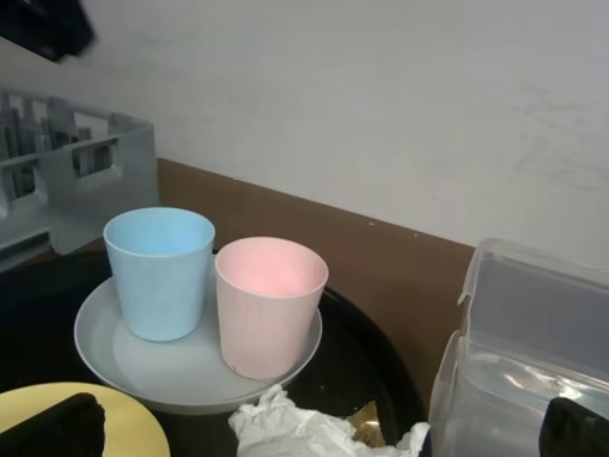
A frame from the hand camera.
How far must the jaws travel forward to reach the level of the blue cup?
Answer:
0.255 meters.
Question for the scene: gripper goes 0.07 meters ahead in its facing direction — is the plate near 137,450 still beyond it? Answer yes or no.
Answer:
Yes.
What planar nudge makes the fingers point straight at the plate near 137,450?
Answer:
Left: 0.096 meters and down: 0.121 meters.
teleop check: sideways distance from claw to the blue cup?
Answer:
Left: 0.126 meters.
